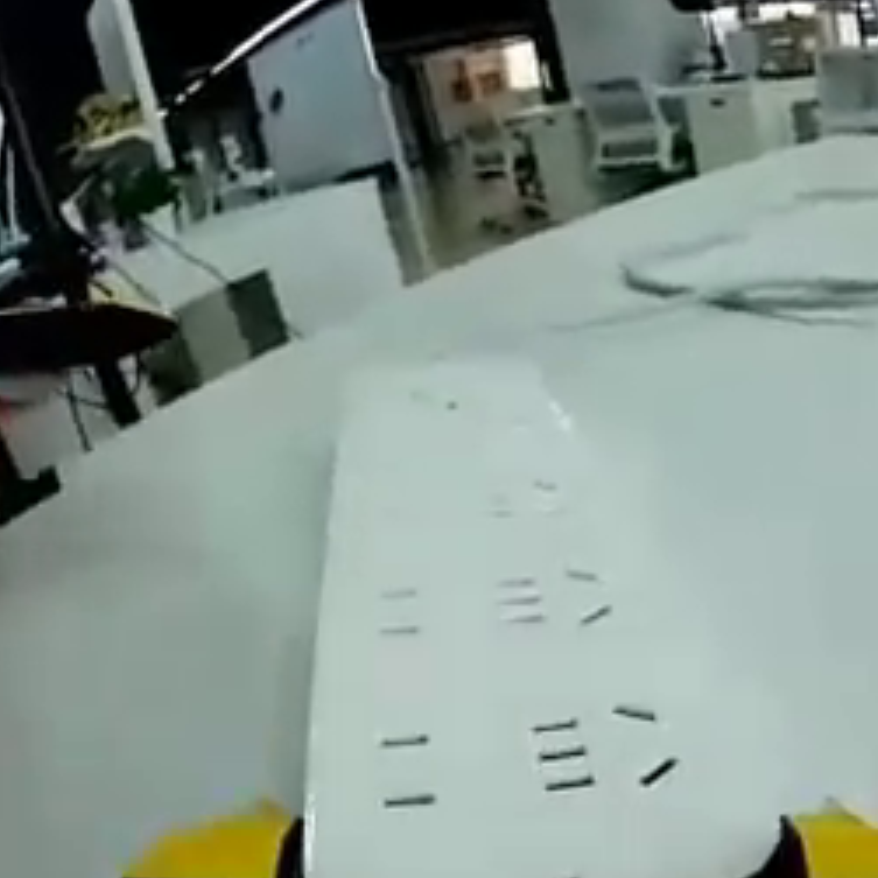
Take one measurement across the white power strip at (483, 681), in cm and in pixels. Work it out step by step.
True size ≈ 7.0 cm
Edge pixels: (308, 714), (707, 640)
Apparent size = √((707 − 308)² + (714 − 640)²) = 406 px
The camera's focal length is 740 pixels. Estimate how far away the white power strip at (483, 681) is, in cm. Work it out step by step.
Depth = focal length × true size ÷ apparent size = 740 × 7.0 ÷ 406 = 12.8 cm
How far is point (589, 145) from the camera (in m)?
3.856
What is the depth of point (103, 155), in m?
2.591
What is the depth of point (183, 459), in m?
0.362
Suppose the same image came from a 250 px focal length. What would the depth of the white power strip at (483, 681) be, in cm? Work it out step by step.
Depth = focal length × true size ÷ apparent size = 250 × 7.0 ÷ 406 = 4.3 cm
